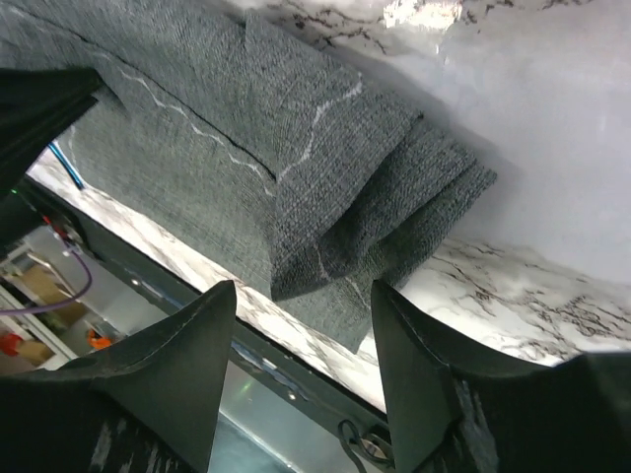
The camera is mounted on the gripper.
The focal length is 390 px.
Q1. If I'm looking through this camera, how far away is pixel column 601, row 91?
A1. Around 9.1 centimetres.

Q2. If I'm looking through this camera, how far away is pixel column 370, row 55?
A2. Around 11.8 centimetres.

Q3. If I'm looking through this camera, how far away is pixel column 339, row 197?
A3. Around 10.5 centimetres.

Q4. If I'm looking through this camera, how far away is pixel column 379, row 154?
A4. Around 10.5 centimetres.

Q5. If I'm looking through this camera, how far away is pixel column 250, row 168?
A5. Around 17.1 centimetres.

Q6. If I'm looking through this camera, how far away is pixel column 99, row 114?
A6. Around 21.8 centimetres.

